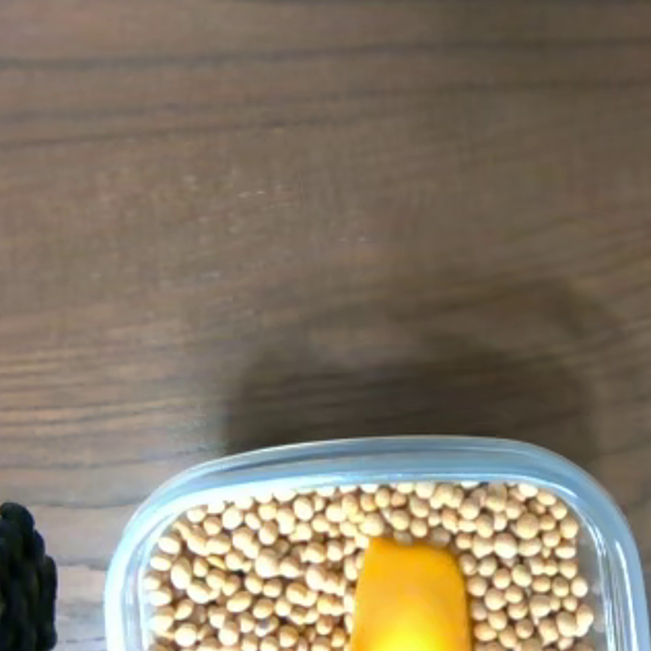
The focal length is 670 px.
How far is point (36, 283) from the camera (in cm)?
27.4
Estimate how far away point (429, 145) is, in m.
0.263
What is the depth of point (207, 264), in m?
0.270
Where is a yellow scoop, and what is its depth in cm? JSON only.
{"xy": [413, 621], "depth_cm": 19.0}
